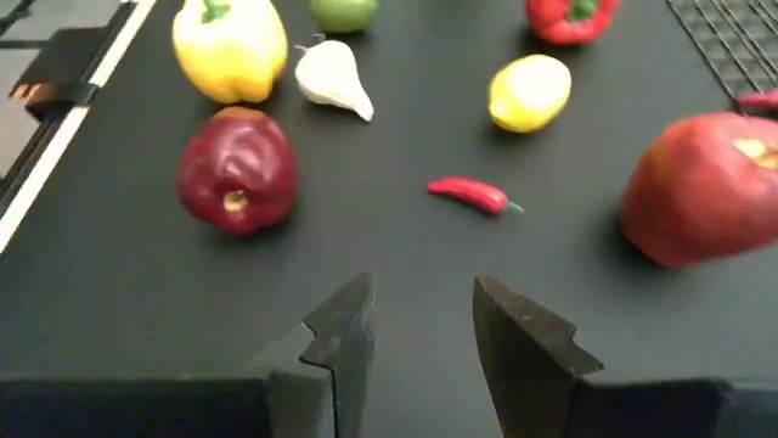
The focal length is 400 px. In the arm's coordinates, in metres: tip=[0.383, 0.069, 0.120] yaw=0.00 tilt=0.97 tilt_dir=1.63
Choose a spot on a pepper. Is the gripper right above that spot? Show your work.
Pepper: pixel (568, 22)
Spot straight below the gripper: (430, 389)
Gap right in the picture ≈ 0.132 m
Gap up in the picture ≈ 0.284 m
Picture right, in the arm's axes = (cos(yaw), sin(yaw)) = (cos(0.00), sin(0.00)) = (1.000, 0.000)
Picture up, in the arm's axes = (-sin(yaw), cos(yaw)) = (0.000, 1.000)
Move = gap right * picture right + gap up * picture up = 0.132 * (1.000, 0.000) + 0.284 * (0.000, 1.000) = (0.132, 0.284) m
Target = tip + move = (0.383, 0.069) + (0.132, 0.284) = (0.515, 0.353) m
Distance to move = sqrt(0.132^2 + 0.284^2) = 0.313 m
Lined up (within 0.02 m)? 0.313 >= 0.02, so no
